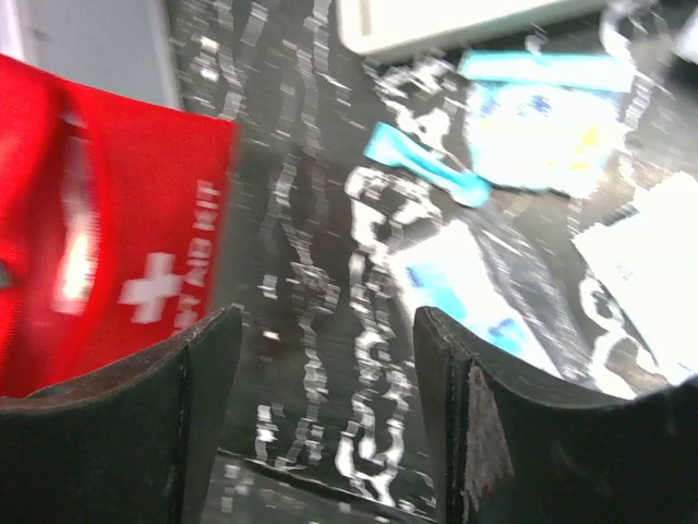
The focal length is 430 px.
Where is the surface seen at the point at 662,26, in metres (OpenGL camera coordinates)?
(0.153, 0.117, -0.208)

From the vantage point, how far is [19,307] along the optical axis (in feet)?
0.616

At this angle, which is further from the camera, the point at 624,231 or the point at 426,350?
the point at 624,231

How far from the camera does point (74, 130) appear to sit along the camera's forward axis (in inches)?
6.78

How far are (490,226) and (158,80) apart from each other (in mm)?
254

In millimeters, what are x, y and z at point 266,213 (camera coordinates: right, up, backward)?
(-58, 37, -301)

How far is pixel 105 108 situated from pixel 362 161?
145mm

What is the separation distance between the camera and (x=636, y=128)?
214mm

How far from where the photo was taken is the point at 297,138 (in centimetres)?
28.9

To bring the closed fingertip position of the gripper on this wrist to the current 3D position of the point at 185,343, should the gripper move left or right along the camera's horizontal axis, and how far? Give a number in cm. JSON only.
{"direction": "left", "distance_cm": 3.2}

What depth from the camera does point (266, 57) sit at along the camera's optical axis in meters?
0.296

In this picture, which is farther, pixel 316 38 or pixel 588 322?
pixel 316 38

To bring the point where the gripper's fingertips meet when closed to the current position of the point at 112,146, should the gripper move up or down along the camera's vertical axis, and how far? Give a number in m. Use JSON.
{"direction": "up", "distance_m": 0.067}

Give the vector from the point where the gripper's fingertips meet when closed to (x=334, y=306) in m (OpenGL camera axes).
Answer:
(-0.002, -0.010, -0.135)

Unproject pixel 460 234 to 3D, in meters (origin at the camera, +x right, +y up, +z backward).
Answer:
(0.065, 0.019, -0.250)

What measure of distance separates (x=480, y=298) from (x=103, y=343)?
196mm

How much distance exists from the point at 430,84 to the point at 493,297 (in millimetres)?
130

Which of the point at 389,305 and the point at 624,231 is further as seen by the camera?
the point at 389,305

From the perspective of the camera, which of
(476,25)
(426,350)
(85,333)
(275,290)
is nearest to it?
(426,350)

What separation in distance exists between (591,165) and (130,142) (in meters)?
0.224

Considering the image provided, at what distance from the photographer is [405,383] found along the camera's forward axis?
0.268 meters

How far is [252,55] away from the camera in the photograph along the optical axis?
300 mm

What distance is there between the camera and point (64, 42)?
0.797 feet

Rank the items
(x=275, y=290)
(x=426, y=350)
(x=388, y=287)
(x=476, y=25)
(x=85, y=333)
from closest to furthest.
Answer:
(x=426, y=350) → (x=85, y=333) → (x=476, y=25) → (x=388, y=287) → (x=275, y=290)

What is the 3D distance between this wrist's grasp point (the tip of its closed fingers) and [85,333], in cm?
11.8

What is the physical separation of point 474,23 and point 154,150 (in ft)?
0.554

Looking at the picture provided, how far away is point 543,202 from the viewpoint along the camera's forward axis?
23.2cm
